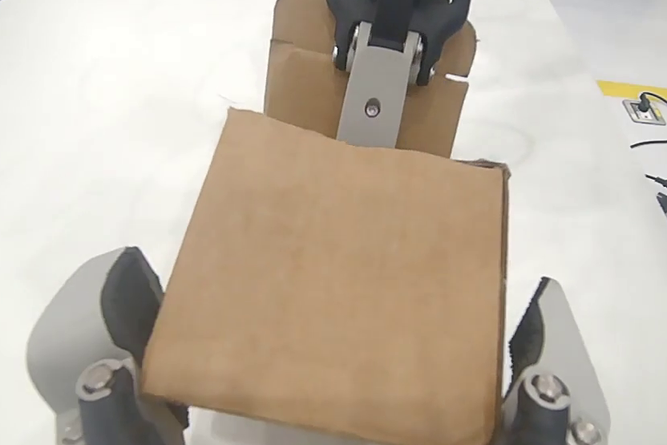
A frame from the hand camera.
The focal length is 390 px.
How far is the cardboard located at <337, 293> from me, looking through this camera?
~10.0 centimeters

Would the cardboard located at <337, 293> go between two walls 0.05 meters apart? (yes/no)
no

